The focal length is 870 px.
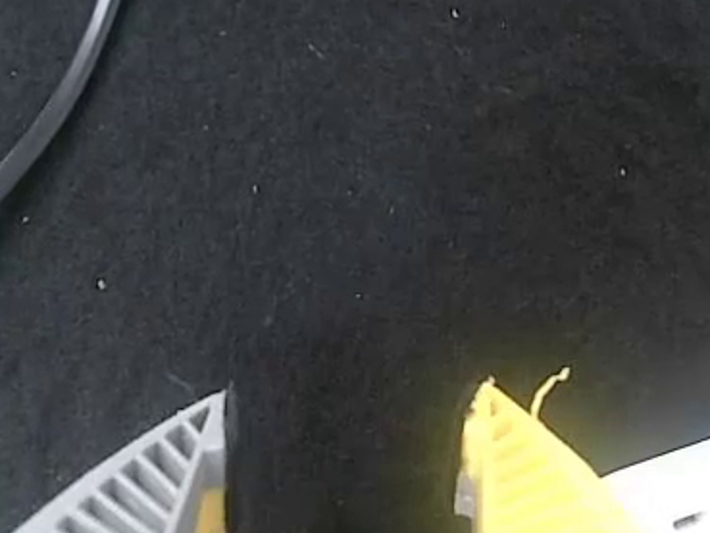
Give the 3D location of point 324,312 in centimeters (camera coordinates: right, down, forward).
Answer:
(-0.6, 0.9, 16.6)

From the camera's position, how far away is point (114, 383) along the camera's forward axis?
15.6 cm

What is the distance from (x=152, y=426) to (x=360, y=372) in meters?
0.040

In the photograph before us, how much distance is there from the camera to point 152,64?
17.2 centimetres

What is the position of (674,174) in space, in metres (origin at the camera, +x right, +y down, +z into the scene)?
(0.066, -0.019, 0.186)

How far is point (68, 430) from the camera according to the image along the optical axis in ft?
0.502

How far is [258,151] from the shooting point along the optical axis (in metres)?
0.172

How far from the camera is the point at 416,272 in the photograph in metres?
0.171

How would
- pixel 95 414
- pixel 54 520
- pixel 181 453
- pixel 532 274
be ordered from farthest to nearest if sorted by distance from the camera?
pixel 532 274, pixel 95 414, pixel 181 453, pixel 54 520

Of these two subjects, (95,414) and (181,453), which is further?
(95,414)

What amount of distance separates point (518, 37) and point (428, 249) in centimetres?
5.1

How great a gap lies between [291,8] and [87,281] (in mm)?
69

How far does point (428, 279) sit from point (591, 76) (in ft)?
0.190

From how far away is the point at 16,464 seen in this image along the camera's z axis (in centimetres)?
15.0

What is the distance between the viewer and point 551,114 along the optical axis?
184 mm

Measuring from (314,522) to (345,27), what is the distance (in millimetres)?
98

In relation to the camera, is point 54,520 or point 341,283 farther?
point 341,283

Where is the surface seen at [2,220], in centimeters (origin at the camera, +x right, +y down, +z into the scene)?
(-6.5, -0.8, 16.0)

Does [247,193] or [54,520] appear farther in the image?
[247,193]

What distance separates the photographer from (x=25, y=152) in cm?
16.2

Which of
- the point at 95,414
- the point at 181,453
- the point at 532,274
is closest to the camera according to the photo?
the point at 181,453

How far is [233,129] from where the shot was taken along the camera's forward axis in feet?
0.564

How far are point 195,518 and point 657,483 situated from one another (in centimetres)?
8.6
